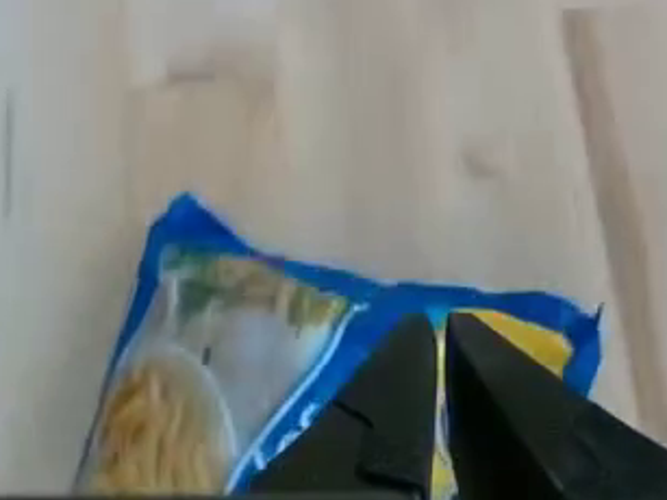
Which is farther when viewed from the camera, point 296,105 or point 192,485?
point 296,105

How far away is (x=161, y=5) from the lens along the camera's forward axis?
21.3 centimetres

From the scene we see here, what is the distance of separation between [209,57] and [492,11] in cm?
8.6

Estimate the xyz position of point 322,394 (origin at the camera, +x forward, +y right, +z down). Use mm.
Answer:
(157, -2, 32)

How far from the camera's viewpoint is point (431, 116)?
205 millimetres

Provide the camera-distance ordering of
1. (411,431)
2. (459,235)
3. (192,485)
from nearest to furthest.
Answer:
(411,431) < (192,485) < (459,235)

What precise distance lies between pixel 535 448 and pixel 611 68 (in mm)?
174

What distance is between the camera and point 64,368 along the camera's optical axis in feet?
0.63

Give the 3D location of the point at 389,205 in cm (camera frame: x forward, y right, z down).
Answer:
(20.0, 1.6, -1.3)

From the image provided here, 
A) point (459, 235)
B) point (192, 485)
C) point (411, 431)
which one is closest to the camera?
point (411, 431)

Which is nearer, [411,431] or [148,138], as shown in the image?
[411,431]

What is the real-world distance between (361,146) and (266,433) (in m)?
0.09

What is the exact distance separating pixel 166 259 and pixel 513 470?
0.412ft

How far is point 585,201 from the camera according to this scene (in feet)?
0.66

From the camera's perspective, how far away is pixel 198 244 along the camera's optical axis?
0.18m

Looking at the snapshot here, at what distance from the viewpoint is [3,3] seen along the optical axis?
214 millimetres

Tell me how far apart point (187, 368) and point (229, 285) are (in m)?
0.02

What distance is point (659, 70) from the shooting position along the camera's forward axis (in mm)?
208

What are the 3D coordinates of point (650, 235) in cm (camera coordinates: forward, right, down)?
(19.8, 9.1, -0.4)

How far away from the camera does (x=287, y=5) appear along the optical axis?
0.699 ft

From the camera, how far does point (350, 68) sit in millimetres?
209

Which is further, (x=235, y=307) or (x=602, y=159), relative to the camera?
(x=602, y=159)

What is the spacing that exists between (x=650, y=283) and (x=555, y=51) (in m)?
0.07
